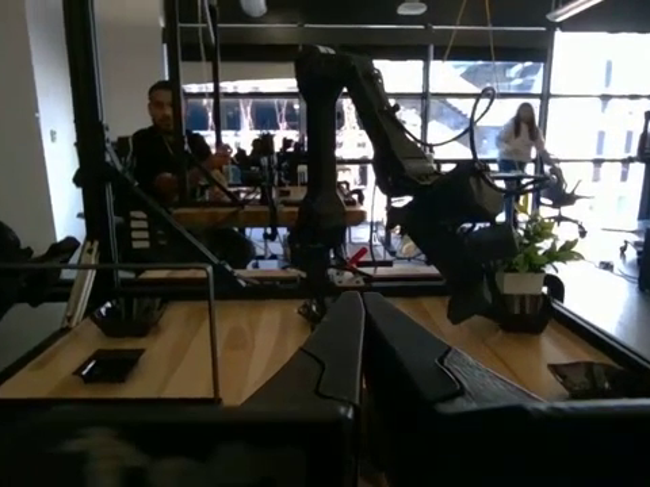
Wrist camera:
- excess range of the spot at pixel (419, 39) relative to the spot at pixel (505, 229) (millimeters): 3709
